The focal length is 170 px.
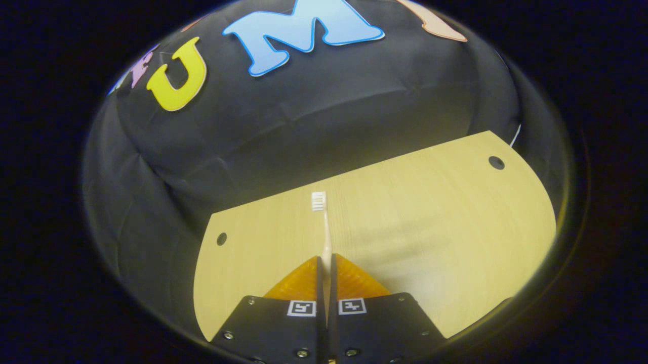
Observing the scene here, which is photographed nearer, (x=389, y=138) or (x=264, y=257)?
(x=264, y=257)

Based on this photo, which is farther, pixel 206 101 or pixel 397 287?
pixel 206 101

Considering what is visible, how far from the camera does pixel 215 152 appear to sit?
467 millimetres

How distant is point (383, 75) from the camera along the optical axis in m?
0.29

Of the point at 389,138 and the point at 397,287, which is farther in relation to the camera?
the point at 389,138

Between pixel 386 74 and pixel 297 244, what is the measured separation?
52.0 cm

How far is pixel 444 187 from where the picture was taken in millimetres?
303

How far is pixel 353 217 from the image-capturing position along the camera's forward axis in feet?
1.17

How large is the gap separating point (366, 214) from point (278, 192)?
353 mm

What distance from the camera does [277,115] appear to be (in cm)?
38.7

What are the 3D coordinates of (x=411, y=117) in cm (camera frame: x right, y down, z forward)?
(23.6, -21.2, 36.2)

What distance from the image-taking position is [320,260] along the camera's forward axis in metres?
0.14

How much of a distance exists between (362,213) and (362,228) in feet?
0.14

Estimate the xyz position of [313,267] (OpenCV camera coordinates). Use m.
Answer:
(-0.010, 0.080, 0.124)

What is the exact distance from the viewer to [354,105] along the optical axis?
36.0 cm

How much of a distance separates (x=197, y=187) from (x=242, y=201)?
27.2 centimetres

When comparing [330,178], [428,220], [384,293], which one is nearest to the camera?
[384,293]

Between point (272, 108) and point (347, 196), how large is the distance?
33.2 cm

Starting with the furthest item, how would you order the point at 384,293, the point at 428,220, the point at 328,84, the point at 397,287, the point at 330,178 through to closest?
the point at 330,178 → the point at 328,84 → the point at 428,220 → the point at 397,287 → the point at 384,293

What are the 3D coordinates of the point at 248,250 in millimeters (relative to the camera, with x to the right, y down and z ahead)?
(-212, 205, 383)

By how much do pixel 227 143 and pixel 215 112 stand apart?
127 mm

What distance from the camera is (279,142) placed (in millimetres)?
447

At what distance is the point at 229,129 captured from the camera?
1.334 ft
